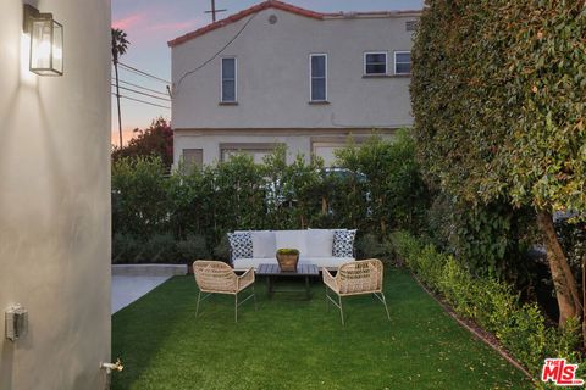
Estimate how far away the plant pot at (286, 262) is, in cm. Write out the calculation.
Endpoints: (276, 258), (298, 258)
Actual size ≈ 35.1 cm
Size in the image = 298 − 276 = 22 px
Focal length ≈ 470 px
Depth = focal length × actual size ÷ size in the image = 470 × 35.1 ÷ 22 = 749.9 cm
